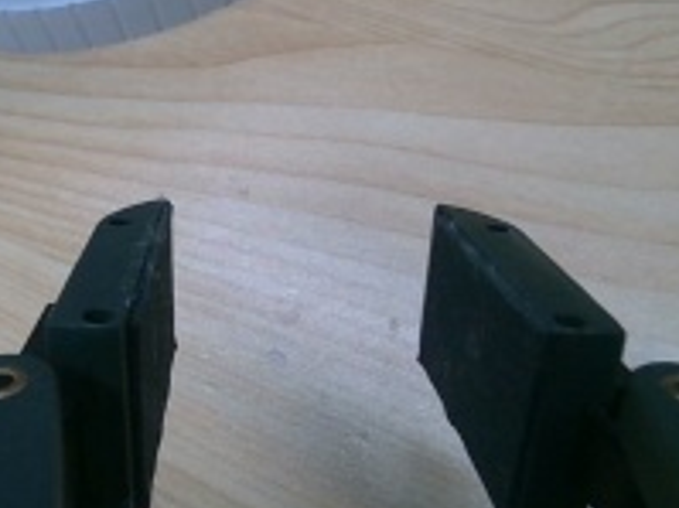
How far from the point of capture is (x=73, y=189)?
0.17 metres

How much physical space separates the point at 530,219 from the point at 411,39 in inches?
2.32

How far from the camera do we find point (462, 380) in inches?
3.75

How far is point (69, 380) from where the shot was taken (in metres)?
0.07

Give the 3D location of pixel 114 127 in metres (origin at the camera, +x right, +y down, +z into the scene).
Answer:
(-0.056, -0.031, 0.179)

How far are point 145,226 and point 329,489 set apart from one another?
59mm

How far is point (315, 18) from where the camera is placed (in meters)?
0.19

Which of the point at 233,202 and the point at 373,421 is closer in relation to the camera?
the point at 373,421

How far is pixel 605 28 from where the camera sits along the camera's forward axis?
0.18 meters

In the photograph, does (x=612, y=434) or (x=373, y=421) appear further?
(x=373, y=421)

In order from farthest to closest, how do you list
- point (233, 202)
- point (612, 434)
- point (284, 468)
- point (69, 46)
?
point (69, 46), point (233, 202), point (284, 468), point (612, 434)

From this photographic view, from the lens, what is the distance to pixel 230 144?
171mm

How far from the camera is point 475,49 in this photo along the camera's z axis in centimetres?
17.9

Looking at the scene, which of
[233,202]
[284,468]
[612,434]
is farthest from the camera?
[233,202]

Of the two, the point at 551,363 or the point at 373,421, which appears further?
the point at 373,421

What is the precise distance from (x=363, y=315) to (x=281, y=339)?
0.054 ft

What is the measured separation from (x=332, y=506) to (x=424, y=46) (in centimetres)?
11.0

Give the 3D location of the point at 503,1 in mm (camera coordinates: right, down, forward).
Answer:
(40, -62, 187)

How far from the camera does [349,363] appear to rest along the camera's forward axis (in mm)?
140

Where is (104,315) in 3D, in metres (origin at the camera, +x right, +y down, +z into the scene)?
(-0.024, 0.006, 0.075)

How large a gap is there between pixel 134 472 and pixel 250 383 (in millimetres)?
61

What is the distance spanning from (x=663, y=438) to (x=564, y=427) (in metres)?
0.01

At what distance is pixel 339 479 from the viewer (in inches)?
5.06
